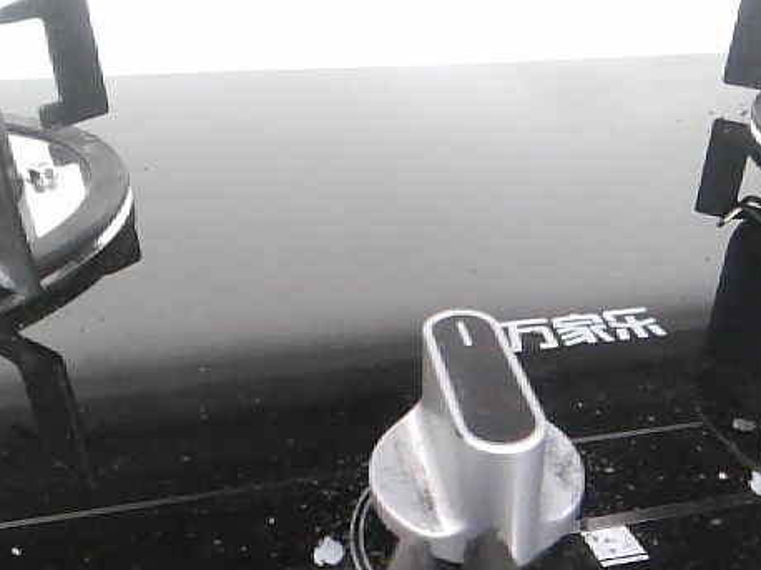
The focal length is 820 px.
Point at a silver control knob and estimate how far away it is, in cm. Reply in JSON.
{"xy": [474, 464], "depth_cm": 13.2}
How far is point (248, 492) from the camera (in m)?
0.180
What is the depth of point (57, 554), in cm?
16.4
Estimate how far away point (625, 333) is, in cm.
24.1
